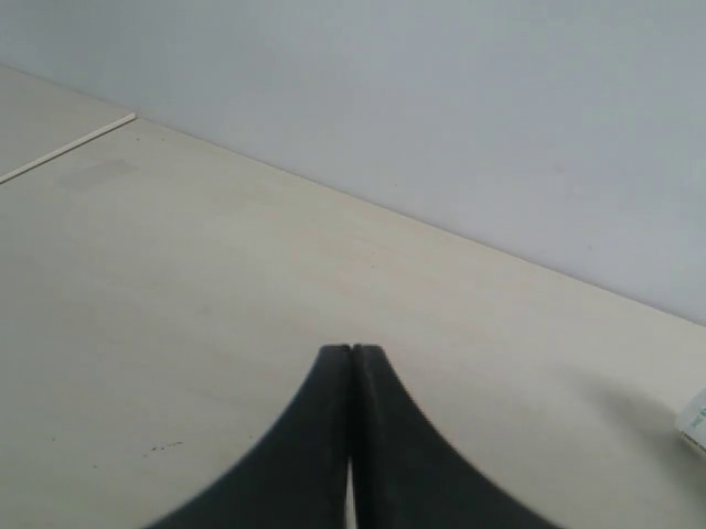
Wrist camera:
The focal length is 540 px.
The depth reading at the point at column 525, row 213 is 674 mm.
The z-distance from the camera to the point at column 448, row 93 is 620 mm.
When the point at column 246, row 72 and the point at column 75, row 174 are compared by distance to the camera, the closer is the point at column 75, row 174.
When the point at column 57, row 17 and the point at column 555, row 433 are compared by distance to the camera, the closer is the point at column 555, row 433.
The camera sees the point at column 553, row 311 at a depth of 617 mm.
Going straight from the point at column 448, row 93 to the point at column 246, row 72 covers 248 mm.
